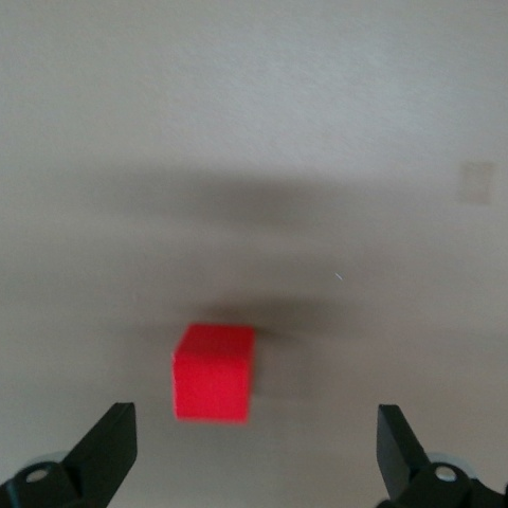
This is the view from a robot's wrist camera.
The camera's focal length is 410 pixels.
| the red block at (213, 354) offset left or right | Left 0.036 metres. |
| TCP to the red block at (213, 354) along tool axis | 0.106 metres. |
